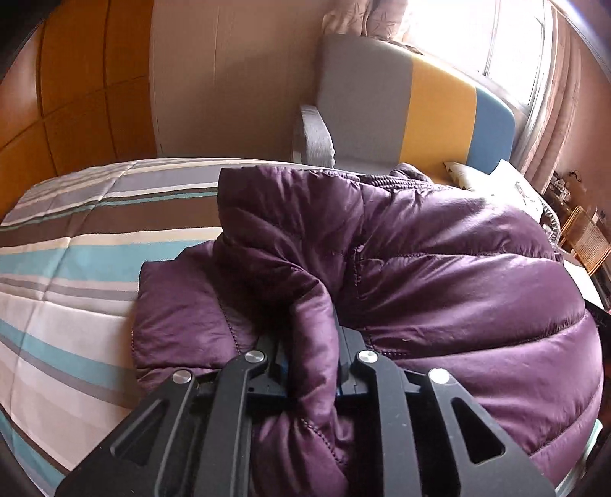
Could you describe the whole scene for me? A black two-fingered gripper is holding a bunched-up purple quilted jacket over a bed with striped bedding in brown, teal, grey and cream. Behind it are a brown padded panel on the left and a seat with a grey, yellow and blue back. A bright window with pinkish curtains is at the upper right.
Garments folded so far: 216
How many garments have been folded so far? So far, 216 garments have been folded.
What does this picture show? A black gripper pinches a puffy purple jacket above a striped bed in a room with a window.
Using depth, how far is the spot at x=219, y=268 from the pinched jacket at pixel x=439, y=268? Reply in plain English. About 11.8 cm apart.
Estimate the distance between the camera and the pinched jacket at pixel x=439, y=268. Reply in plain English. 11.1 cm from the camera.
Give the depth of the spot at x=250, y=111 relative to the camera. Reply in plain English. Around 103.8 cm.
